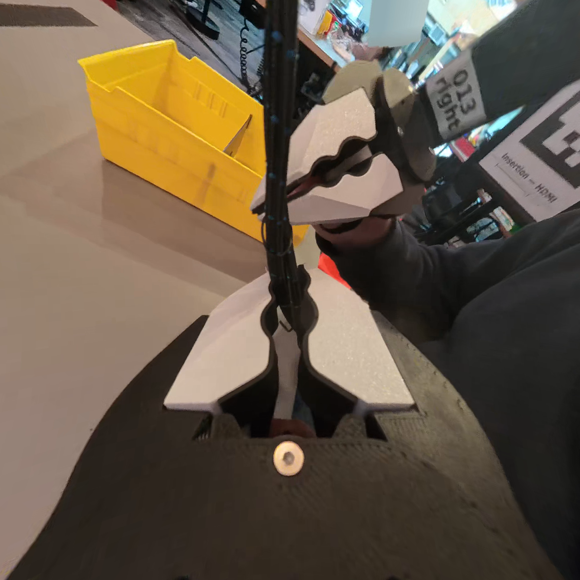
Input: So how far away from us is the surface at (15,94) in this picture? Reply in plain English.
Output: From the look of it, the surface at (15,94) is 303 mm from the camera.
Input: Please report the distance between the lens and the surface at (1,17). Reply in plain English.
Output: Measured from the camera, the surface at (1,17) is 358 mm away.
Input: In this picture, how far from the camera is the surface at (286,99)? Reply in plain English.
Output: From the viewpoint of this photo, the surface at (286,99) is 64 mm away.
